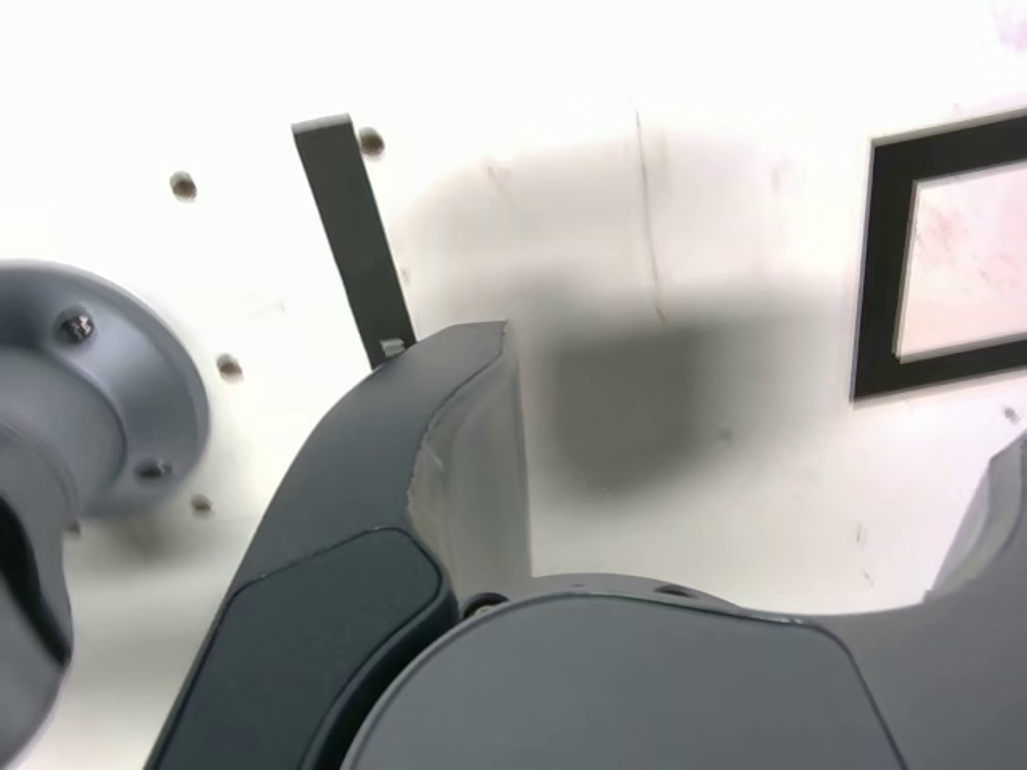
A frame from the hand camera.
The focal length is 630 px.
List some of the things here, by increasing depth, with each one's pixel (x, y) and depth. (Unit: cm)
- black strip: [329, 154]; 20.4 cm
- black strip: [897, 167]; 21.8 cm

